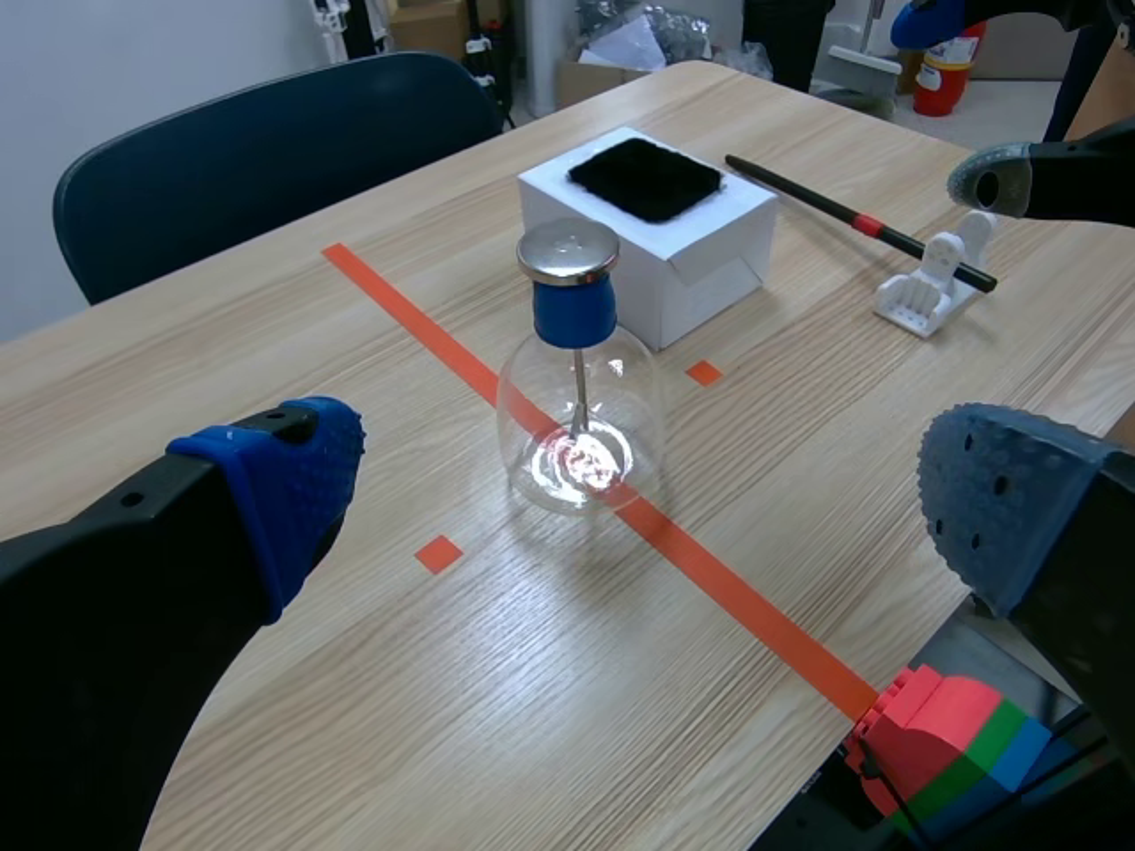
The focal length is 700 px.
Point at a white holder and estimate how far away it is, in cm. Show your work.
Position in the image: (924, 300)
Endpoints: (894, 323), (993, 232)
Size in pixels = sqrt((993 - 894)**2 + (323 - 232)**2) = 134 px
Real size ~ 9.3 cm
Depth = focal length * real size / size in pixels = 700 * 9.3 / 134 = 48.6 cm
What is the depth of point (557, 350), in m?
0.343
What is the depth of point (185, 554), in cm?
8.1
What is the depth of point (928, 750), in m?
0.270
